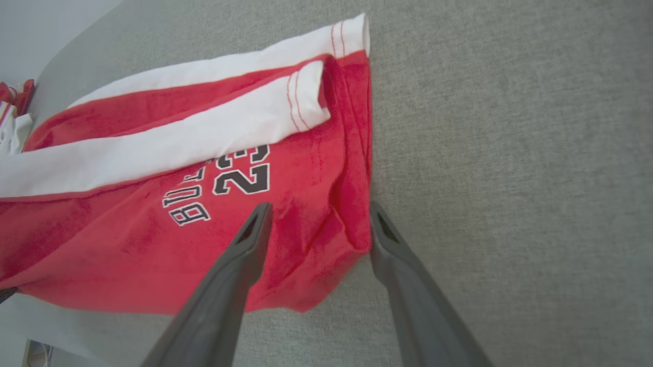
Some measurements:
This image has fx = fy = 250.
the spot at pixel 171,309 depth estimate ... 0.140 m
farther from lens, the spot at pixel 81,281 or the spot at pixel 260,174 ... the spot at pixel 81,281
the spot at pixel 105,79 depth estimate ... 0.245 m
